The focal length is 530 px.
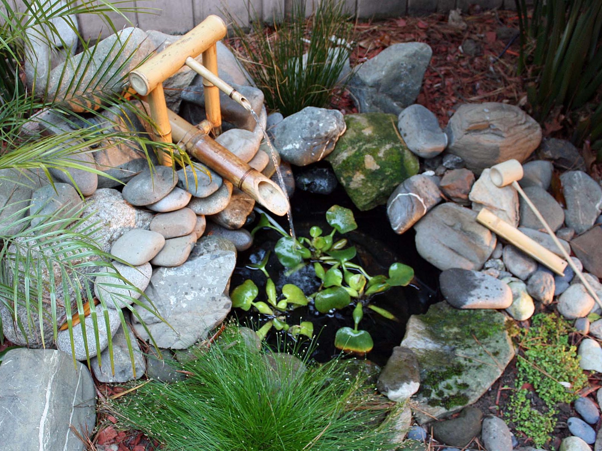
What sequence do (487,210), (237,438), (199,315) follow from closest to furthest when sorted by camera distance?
(237,438), (199,315), (487,210)

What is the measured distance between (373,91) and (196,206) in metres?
1.35

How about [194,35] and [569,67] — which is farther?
[569,67]

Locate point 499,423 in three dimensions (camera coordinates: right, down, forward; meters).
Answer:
(0.81, 0.81, 2.18)

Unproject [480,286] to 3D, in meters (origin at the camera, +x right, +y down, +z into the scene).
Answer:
(0.87, 0.30, 2.60)

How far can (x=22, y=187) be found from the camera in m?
2.30

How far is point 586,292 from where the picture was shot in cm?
261

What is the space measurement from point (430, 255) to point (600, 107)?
4.04ft

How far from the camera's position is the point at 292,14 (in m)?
3.04

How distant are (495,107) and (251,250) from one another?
61.8 inches

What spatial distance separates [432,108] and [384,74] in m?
0.42

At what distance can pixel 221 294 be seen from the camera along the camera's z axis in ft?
7.88

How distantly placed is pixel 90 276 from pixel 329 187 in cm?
147

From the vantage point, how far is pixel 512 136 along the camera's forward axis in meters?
2.93

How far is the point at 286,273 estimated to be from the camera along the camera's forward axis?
277cm

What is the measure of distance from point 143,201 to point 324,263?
0.99 metres

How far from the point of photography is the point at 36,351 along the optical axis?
2.01 metres

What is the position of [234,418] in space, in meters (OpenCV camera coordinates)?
(-0.23, 0.68, 1.88)

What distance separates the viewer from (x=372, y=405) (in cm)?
213

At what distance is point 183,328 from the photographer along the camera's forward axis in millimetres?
2298

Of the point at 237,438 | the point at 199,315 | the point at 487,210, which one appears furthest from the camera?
the point at 487,210

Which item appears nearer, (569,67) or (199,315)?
(199,315)

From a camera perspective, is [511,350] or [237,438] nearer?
[237,438]
